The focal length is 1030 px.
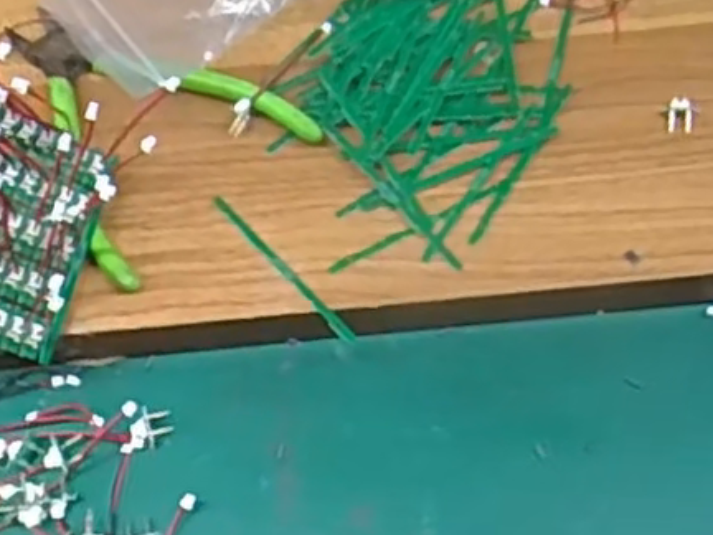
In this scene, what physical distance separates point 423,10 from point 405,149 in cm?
7.6

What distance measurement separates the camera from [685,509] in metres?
0.387

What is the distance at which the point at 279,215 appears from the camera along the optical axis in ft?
1.384

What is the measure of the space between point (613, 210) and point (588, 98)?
0.182 ft

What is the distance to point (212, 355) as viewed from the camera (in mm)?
420

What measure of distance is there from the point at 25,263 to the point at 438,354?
0.531ft

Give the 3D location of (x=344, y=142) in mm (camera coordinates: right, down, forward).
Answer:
(-5, -52, 429)

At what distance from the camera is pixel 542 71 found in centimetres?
44.5

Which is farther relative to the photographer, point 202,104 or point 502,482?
point 202,104

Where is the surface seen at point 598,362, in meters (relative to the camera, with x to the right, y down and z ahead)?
(0.096, 0.038, 0.409)

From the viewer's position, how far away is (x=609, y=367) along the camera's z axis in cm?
40.8

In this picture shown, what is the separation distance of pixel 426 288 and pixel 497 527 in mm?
94

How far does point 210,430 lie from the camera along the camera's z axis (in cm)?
40.5

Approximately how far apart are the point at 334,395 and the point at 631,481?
119mm

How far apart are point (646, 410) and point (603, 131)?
11.7cm

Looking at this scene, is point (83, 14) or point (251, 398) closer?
point (251, 398)

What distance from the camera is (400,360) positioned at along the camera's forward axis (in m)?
0.412

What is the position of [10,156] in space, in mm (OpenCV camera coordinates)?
(-128, -41, 386)

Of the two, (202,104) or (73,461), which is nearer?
(73,461)

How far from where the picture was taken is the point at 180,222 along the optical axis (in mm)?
423

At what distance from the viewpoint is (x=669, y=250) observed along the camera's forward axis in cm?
40.2
